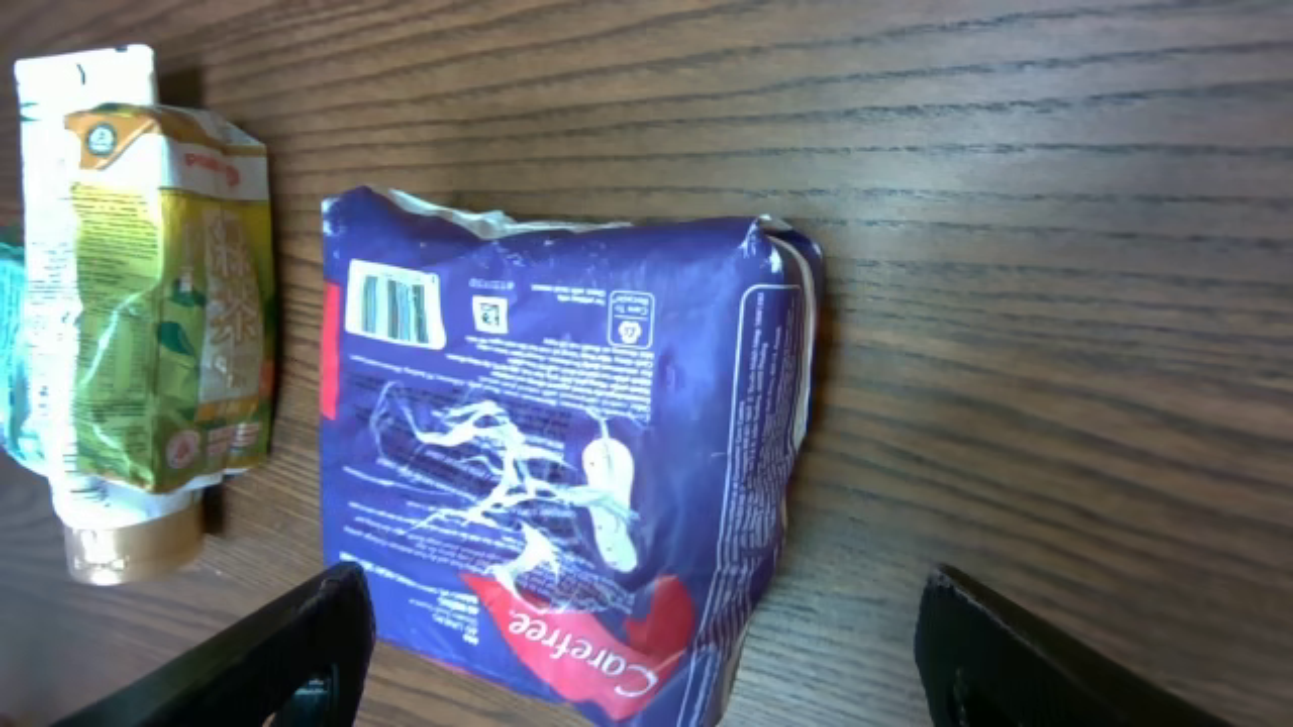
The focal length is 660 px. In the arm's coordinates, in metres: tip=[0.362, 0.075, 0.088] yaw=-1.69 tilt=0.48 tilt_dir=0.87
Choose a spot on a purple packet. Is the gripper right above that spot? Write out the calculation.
Purple packet: at (568, 362)
Spot straight below the gripper: (727, 497)
Offset right in the image ~ -0.036 m
Offset up in the image ~ 0.026 m
Image right, in the arm's axes = (cos(yaw), sin(yaw)) = (cos(-1.69), sin(-1.69)) = (-0.119, -0.993)
Image up, in the arm's axes = (-sin(yaw), cos(yaw)) = (0.993, -0.119)
Move = offset right * image right + offset up * image up = -0.036 * (-0.119, -0.993) + 0.026 * (0.993, -0.119) = (0.030, 0.033) m
Target = tip + move = (0.362, 0.075) + (0.030, 0.033) = (0.392, 0.108) m
Distance to move = sqrt(0.030**2 + 0.033**2) = 0.045 m
Lined up (within 0.02 m)? 0.045 >= 0.02, so no
